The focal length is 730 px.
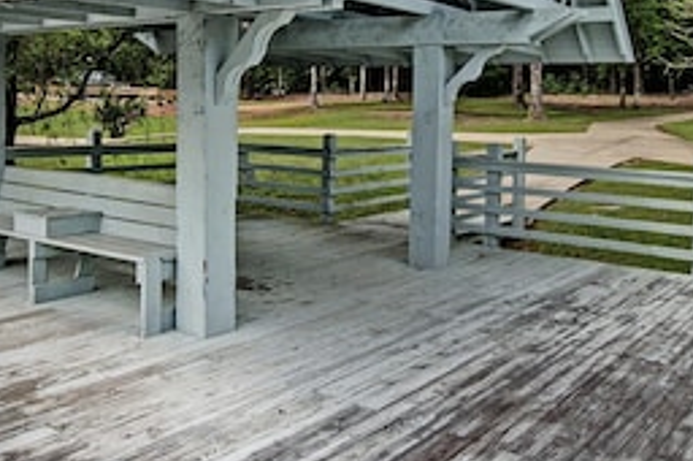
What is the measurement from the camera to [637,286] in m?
6.60

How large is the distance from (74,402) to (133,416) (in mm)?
380

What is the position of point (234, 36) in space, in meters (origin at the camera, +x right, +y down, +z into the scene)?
(-0.73, -1.26, 4.56)

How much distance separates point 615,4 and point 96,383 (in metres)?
6.30

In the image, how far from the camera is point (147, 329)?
4861mm

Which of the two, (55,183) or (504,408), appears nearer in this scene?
(504,408)

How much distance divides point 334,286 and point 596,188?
8.23 meters

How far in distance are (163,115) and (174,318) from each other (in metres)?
11.6

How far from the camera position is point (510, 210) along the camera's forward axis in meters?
8.53

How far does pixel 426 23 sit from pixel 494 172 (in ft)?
7.16

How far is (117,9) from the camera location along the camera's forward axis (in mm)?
4833

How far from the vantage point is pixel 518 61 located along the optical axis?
857cm

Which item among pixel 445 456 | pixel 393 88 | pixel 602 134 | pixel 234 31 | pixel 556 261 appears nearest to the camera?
pixel 445 456

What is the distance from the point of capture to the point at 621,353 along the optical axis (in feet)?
16.1

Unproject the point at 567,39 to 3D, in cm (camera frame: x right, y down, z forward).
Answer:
(260, -229, 840)

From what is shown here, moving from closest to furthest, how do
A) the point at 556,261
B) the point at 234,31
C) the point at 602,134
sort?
the point at 234,31
the point at 556,261
the point at 602,134

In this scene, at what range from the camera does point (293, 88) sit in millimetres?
53185

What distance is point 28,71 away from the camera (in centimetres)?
967

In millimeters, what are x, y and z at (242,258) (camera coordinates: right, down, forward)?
(-1040, 239, 7285)

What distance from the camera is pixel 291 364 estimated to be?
4508mm

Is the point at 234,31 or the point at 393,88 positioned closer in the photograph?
the point at 234,31

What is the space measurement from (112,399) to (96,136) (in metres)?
6.10
